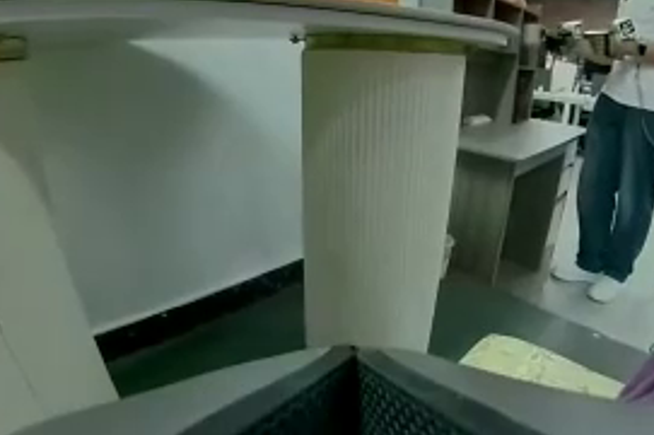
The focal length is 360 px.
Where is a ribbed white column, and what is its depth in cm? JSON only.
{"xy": [382, 114], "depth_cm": 52.3}
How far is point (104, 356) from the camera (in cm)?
73.8
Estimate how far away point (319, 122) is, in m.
0.56
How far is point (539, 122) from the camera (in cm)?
176.2
